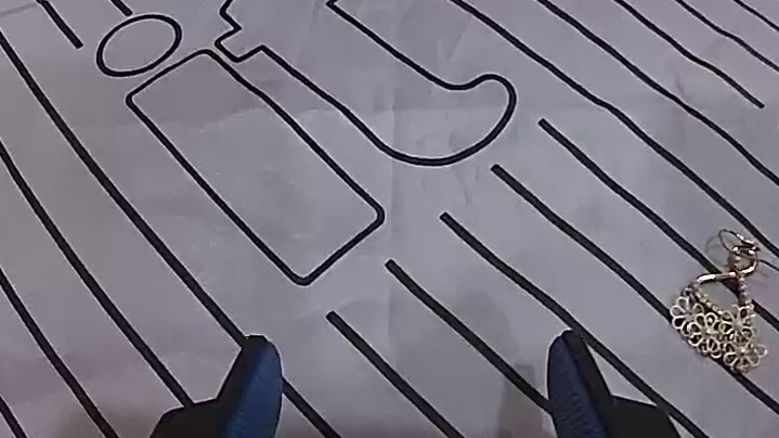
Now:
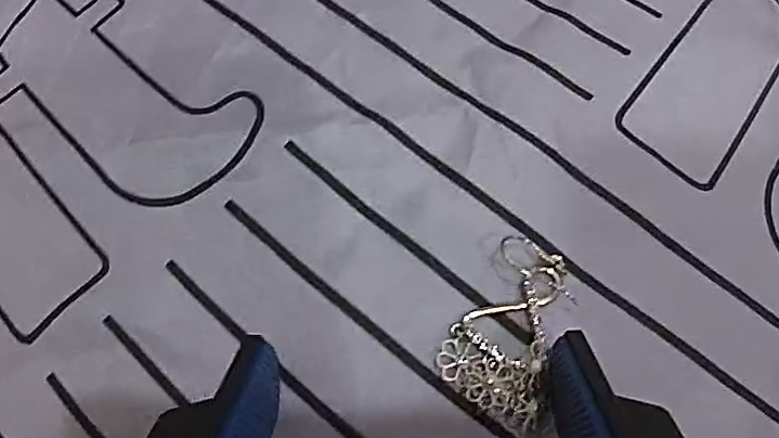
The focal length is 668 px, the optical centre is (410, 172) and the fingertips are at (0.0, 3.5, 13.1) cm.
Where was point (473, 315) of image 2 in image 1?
[700, 278]
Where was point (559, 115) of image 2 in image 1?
[742, 118]
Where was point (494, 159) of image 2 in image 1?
[700, 149]
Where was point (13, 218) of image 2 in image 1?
[274, 168]
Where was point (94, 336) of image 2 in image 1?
[376, 279]
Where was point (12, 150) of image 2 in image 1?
[267, 105]
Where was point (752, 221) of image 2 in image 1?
out of view
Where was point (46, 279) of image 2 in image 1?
[319, 225]
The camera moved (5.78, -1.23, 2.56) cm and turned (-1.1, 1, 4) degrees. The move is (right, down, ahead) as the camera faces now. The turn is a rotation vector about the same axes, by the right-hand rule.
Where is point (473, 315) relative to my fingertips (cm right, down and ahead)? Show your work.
Same point in image 1: (700, 278)
Lens distortion: too large to triangulate
Estimated depth ≈ 13.0 cm
Right of the camera = (x - centre x) * depth / focal length = (473 - 410) * 13.0 / 668 = 1.2 cm
Down from the camera = (y - centre y) * depth / focal length = (315 - 172) * 13.0 / 668 = 2.8 cm
Offset = (right, down, depth) - fingertips = (1.2, 2.8, 13.0) - (0.0, 3.5, 13.1) = (1.2, -0.7, -0.1) cm
Is that point where the fingertips would close? yes
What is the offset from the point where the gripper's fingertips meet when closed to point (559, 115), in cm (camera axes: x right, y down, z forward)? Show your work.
Same point in image 1: (742, 118)
Lens distortion: too large to triangulate
Estimated depth ≈ 15.4 cm
Right of the camera = (x - centre x) * depth / focal length = (559 - 410) * 15.4 / 668 = 3.4 cm
Down from the camera = (y - centre y) * depth / focal length = (115 - 172) * 15.4 / 668 = -1.3 cm
Offset = (right, down, depth) - fingertips = (3.4, -1.3, 15.4) - (0.0, 3.5, 13.1) = (3.4, -4.8, 2.3) cm
Is that point where the fingertips would close? no
